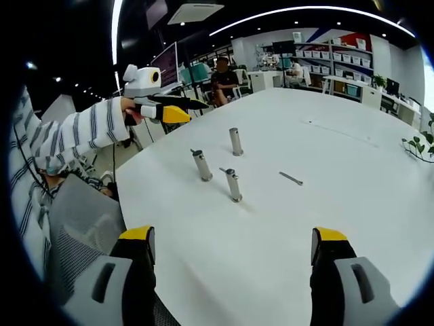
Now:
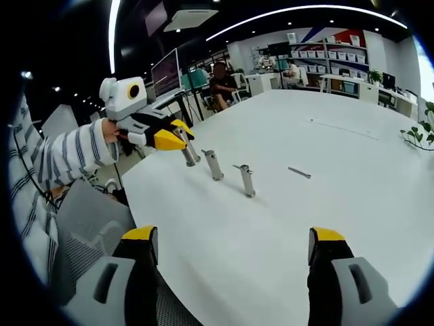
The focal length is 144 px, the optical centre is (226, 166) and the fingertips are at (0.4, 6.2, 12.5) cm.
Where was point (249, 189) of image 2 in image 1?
[236, 194]
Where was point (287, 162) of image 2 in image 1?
[278, 166]
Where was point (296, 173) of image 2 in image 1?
[287, 179]
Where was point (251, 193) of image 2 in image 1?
[237, 197]
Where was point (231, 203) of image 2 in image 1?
[218, 206]
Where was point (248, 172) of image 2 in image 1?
[234, 176]
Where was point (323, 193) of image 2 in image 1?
[314, 201]
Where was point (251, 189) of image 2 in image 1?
[238, 194]
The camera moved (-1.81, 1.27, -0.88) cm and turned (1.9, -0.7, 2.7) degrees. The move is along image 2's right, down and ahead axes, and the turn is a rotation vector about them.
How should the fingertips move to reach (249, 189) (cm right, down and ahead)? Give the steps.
Same point in image 1: (236, 194)
Lens distortion: small
Without the rotation = (236, 194) rotated by (-1.9, 0.7, -2.7) degrees = (239, 198)
Disparity in x = 239 - 249 = -10 px
Pixels from centre = 239 - 226 = 13 px
Depth = (focal length * move right - pixels from centre * move ahead) / disparity = (144 * (-1.81) - 13 * (-0.88)) / (-10) = (-260.64 - (-11.44)) / (-10) = -249.2 / (-10) = 24.9 cm
Right of the camera ≈ 4.2 cm
Down from the camera ≈ 4.2 cm
From the fingertips = (right, down, depth) - fingertips = (4.2, 4.2, 24.9) - (0.4, 6.2, 12.5) = (3.8, -2.0, 12.4) cm
Would closing now pinch that exact spot? no
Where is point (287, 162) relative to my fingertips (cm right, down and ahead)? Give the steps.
Same point in image 1: (278, 166)
Lens distortion: small
Without the rotation = (278, 166) rotated by (-1.9, 0.7, -2.7) degrees = (280, 168)
Disparity in x = 280 - 287 = -7 px, too small to triangulate
Depth ≈ 29.4 cm
Right of the camera ≈ 13.3 cm
Down from the camera ≈ -0.8 cm
From the fingertips = (right, down, depth) - fingertips = (13.3, -0.8, 29.4) - (0.4, 6.2, 12.5) = (12.9, -7.0, 16.9) cm
Would closing now pinch that exact spot? no
